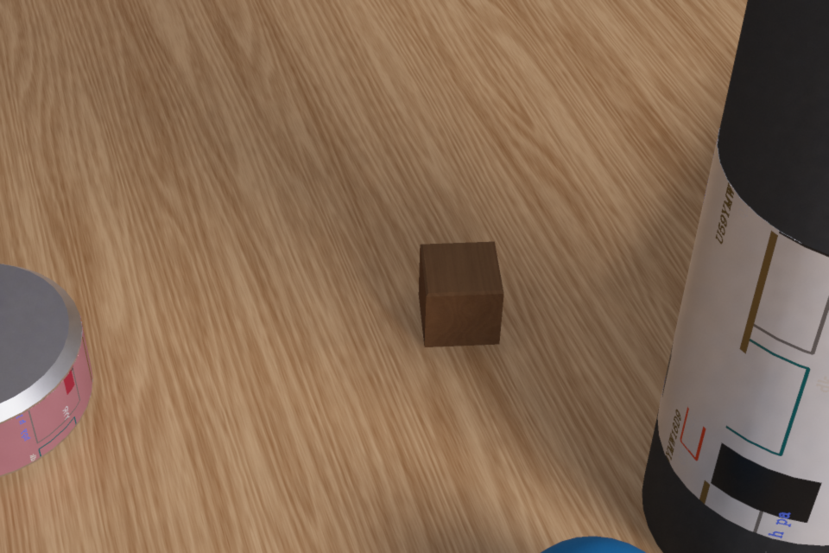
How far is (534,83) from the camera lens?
25.97 inches

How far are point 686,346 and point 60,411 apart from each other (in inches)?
8.68

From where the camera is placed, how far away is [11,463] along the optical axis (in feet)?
1.55

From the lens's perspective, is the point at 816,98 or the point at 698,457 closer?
the point at 816,98

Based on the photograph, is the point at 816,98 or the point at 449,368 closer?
the point at 816,98

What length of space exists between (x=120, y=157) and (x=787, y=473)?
1.127ft

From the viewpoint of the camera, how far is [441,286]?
51.1 cm

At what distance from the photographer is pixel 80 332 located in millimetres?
487

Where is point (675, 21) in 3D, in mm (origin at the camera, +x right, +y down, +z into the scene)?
(136, -133, 703)

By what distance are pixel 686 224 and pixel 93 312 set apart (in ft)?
0.83

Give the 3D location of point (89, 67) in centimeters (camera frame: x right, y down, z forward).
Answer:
(-16.0, -10.3, 66.2)

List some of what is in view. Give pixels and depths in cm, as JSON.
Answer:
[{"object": "cube", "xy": [460, 294], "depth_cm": 50.9}]

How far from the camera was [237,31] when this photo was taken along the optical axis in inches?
27.08

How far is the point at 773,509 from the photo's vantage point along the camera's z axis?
408mm

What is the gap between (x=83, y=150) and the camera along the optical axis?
2.015 feet

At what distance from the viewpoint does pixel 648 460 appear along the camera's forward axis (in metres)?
0.47

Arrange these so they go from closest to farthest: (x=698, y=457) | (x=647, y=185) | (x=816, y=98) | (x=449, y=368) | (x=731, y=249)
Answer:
(x=816, y=98) < (x=731, y=249) < (x=698, y=457) < (x=449, y=368) < (x=647, y=185)

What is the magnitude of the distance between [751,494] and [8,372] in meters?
0.25
